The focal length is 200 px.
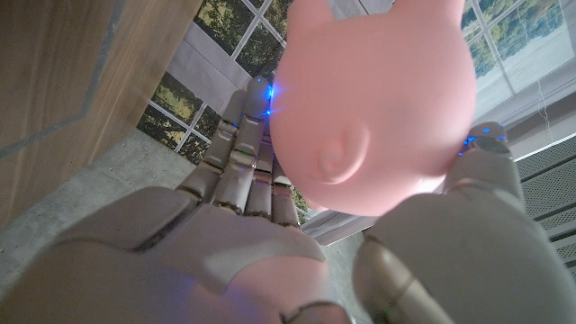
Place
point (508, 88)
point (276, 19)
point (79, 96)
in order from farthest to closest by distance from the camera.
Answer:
1. point (508, 88)
2. point (276, 19)
3. point (79, 96)

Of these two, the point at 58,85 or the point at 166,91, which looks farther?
the point at 166,91

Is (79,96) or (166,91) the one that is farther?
(166,91)

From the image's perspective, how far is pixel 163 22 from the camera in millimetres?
349

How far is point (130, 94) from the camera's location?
0.428 metres

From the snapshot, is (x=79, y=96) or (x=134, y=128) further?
(x=134, y=128)

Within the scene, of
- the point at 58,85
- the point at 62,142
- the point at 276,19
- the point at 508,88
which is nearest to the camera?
the point at 58,85

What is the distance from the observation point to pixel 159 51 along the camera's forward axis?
0.412 meters

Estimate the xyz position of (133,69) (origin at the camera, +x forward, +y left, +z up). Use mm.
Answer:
(365, 286, 167)

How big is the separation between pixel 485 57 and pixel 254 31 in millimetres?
553

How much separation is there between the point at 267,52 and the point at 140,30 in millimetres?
264

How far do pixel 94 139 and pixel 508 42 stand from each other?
0.929m

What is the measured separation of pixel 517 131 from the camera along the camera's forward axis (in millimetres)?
561

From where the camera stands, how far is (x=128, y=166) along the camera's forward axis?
1.777 feet

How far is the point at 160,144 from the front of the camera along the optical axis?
0.647 m

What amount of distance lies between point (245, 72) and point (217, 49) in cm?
7.9

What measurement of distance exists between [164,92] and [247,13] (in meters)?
0.304

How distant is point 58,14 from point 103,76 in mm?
136

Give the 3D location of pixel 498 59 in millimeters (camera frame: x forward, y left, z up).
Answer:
(482, -495, 242)

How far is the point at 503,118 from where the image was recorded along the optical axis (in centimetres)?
55.8

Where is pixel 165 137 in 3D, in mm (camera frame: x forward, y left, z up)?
(635, 398, 93)

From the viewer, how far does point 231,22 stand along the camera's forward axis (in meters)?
0.463

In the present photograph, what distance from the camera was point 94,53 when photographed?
0.835 feet
